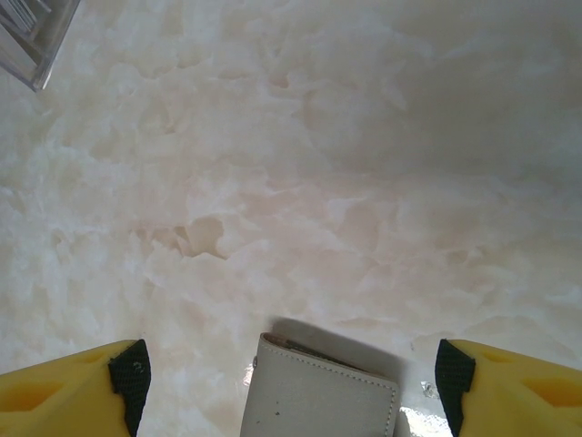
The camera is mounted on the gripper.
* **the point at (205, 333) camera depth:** 233 mm
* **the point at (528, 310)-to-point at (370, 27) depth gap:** 29 mm
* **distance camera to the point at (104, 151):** 273 mm
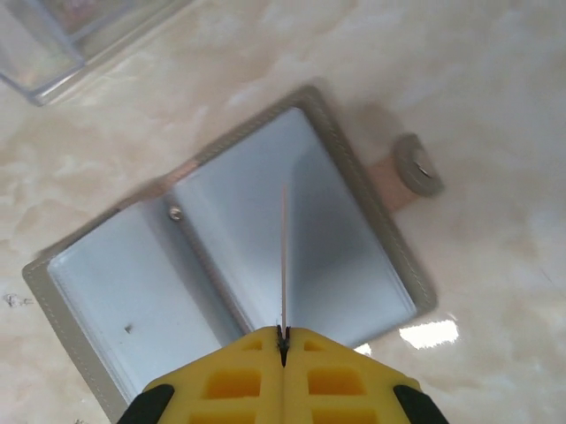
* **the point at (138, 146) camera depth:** 155 mm
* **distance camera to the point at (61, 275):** 168 mm
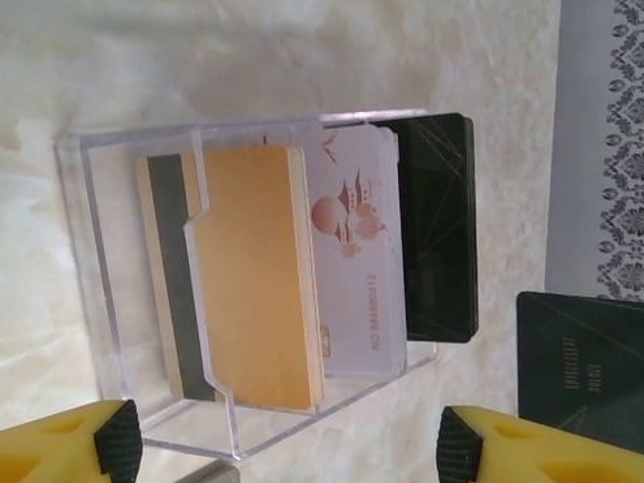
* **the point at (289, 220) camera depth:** 149 mm
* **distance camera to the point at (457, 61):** 365 mm
